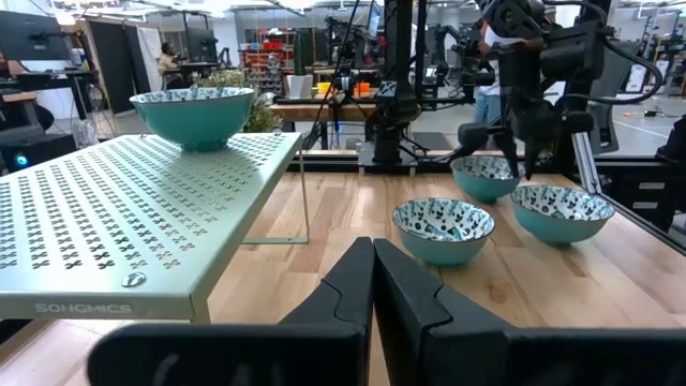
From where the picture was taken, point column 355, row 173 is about 31 inches away.
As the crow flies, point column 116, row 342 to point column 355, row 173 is 29 inches.
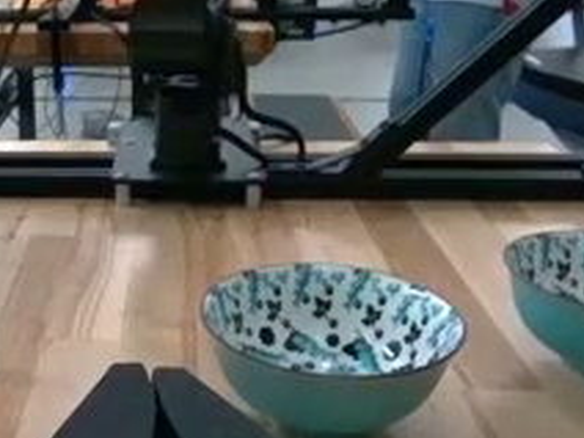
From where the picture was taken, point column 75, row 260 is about 25 inches away.
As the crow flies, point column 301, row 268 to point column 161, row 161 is 12 inches.
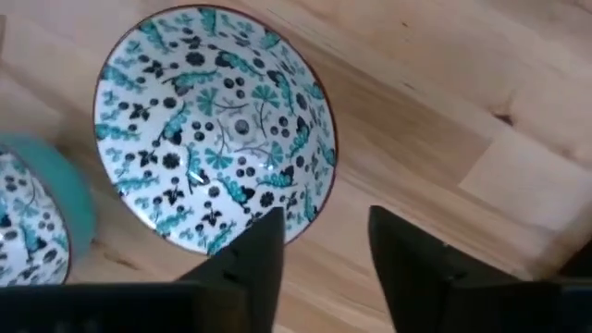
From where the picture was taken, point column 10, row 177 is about 8 inches away.
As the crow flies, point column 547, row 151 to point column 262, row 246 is 7 inches.
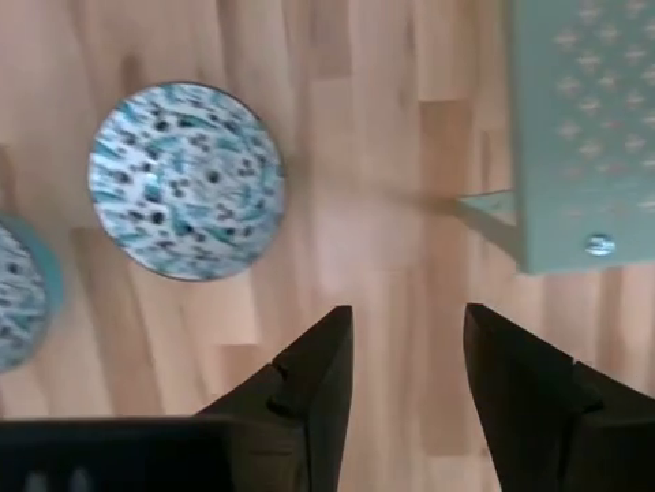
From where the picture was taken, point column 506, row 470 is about 3 inches away.
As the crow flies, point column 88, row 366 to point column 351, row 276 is 9 inches.
